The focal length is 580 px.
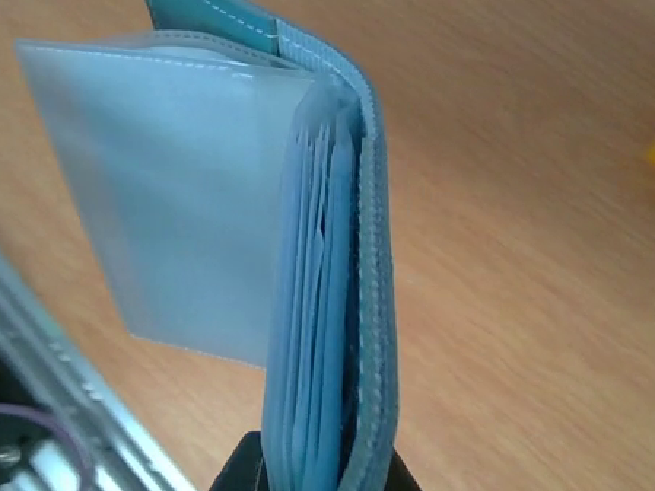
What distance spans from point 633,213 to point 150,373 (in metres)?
0.335

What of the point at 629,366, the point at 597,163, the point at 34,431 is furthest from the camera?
the point at 34,431

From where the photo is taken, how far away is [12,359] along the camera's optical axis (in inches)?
16.71

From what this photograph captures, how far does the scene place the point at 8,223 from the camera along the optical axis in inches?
17.87

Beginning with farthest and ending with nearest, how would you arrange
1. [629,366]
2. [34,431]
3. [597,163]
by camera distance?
[34,431]
[597,163]
[629,366]

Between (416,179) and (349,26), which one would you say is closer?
(416,179)

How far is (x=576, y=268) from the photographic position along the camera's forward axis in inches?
14.00

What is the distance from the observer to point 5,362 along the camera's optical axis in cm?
42.3

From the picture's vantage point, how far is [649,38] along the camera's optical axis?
0.375 metres

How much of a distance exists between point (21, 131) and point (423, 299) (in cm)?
35.7

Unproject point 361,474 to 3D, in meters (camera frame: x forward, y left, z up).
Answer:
(0.069, -0.004, -0.028)

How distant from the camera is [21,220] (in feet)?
1.482

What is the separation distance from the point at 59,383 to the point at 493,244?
32.5 cm

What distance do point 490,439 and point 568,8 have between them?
288 millimetres

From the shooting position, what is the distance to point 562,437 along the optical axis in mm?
338

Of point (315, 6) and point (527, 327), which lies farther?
point (315, 6)

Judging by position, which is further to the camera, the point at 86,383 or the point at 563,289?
the point at 86,383

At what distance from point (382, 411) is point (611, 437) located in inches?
12.42

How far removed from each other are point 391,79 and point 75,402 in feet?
1.069

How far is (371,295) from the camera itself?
3.23 inches

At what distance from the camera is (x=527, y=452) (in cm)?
34.0

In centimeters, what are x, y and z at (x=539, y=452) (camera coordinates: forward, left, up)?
(33.9, -12.5, -12.3)

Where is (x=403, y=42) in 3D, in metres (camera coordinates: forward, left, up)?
(0.411, -0.054, 0.144)
